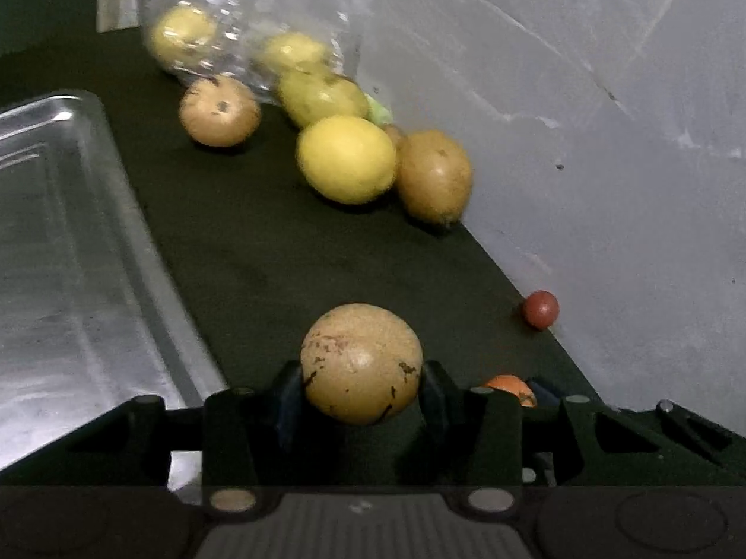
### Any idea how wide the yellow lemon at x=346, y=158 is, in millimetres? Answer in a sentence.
To fit around the yellow lemon at x=346, y=158, the fingers should spread 57 millimetres.

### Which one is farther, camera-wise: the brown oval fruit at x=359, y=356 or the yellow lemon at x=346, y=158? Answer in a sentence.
For the brown oval fruit at x=359, y=356 versus the yellow lemon at x=346, y=158, the deeper object is the yellow lemon.

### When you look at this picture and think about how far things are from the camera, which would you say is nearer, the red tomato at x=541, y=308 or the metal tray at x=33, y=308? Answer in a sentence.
Between the red tomato at x=541, y=308 and the metal tray at x=33, y=308, the one that comes first in depth is the metal tray.

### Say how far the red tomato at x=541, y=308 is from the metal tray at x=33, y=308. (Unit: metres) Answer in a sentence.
Taking depth into account, the red tomato at x=541, y=308 and the metal tray at x=33, y=308 are 0.297 metres apart.

